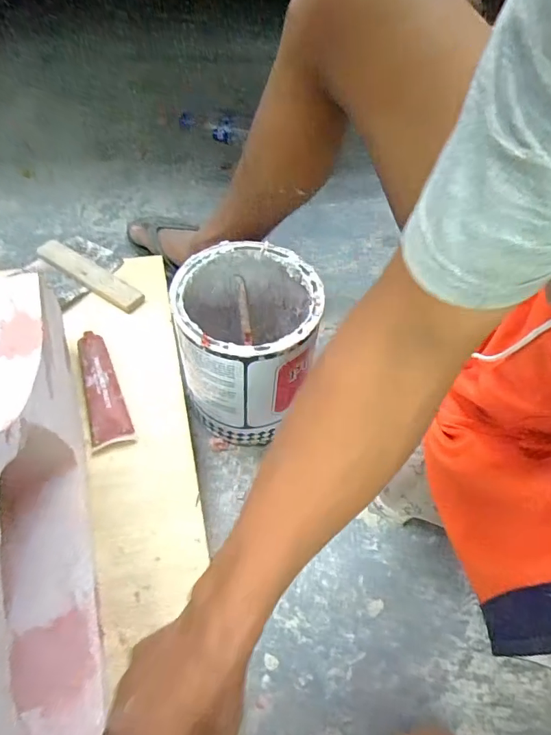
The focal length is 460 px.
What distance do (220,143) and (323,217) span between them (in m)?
0.339

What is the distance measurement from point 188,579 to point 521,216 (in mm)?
450

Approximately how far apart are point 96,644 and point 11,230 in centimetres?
73.4

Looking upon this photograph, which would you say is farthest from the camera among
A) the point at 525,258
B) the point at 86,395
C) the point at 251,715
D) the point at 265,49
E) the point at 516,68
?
the point at 265,49

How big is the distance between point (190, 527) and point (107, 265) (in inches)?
17.70

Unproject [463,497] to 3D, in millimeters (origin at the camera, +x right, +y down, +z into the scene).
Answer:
(165, 114, 399)

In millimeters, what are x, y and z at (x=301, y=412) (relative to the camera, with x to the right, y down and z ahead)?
(16, 28, 281)

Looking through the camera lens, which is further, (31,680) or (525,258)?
(31,680)

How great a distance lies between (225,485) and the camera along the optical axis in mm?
585

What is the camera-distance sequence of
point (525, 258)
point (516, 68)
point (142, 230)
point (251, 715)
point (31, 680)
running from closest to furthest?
point (516, 68) → point (525, 258) → point (31, 680) → point (251, 715) → point (142, 230)

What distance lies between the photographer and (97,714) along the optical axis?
393 mm

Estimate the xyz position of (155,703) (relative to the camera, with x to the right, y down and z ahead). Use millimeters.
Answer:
(-78, 217, 294)

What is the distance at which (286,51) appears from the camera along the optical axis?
44.6 centimetres

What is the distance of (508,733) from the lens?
1.503ft

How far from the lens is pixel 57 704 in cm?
39.7

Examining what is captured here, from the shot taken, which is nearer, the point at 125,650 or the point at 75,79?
the point at 125,650

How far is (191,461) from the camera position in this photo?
572 mm

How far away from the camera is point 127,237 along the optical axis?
84.0 cm

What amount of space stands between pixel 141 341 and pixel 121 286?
0.107 m

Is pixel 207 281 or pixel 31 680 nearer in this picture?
pixel 31 680

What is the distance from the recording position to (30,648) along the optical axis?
0.420 metres

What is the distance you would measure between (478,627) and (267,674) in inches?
9.53

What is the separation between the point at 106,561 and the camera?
19.21 inches
